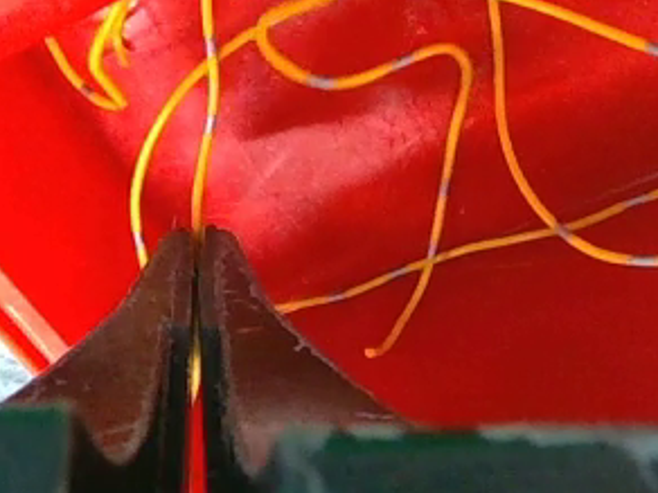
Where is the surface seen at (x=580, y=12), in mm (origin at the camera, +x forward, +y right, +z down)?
(151, 42, -39)

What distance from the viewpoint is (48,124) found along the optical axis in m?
0.15

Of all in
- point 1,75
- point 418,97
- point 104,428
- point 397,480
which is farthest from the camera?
point 418,97

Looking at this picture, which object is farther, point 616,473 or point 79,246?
point 79,246

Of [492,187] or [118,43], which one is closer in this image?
[118,43]

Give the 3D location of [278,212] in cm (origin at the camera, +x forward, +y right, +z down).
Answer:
(17.3, -1.0, -0.7)

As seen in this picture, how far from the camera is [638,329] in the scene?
0.496 ft

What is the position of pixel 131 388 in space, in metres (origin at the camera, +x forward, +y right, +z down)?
(0.085, -0.019, 0.014)

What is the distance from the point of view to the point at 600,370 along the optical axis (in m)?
0.15

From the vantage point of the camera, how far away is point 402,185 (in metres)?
0.17

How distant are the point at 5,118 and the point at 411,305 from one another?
0.08 metres

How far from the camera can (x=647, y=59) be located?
157 mm

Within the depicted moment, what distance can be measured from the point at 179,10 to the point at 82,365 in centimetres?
7.7

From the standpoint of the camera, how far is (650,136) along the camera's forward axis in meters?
0.17

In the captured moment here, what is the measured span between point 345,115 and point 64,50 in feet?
0.17

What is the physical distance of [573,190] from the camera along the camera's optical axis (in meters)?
0.17

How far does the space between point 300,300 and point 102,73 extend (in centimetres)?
6.2

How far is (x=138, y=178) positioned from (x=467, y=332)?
2.55 inches

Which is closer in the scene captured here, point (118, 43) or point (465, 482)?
point (465, 482)

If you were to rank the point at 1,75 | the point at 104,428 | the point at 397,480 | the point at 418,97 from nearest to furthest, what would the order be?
the point at 397,480 → the point at 104,428 → the point at 1,75 → the point at 418,97

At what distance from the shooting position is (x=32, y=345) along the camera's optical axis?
5.63 inches

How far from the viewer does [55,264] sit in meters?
0.14

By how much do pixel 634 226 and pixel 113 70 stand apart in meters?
0.10
